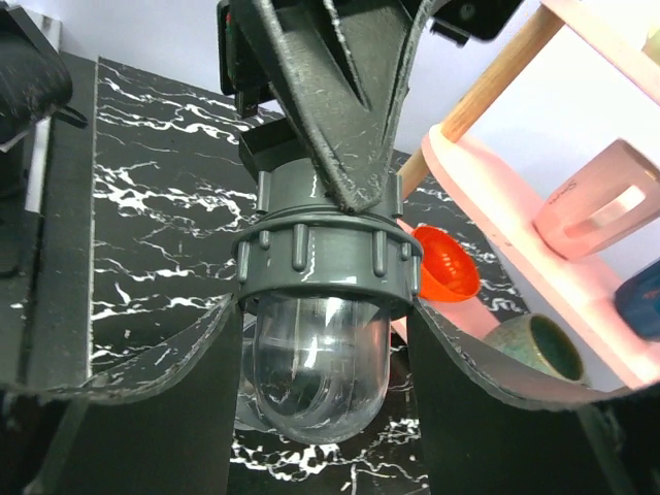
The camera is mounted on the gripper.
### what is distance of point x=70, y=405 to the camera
42mm

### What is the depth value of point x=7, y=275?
314mm

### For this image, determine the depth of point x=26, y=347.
297mm

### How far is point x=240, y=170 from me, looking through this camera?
546mm

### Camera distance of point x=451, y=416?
86mm

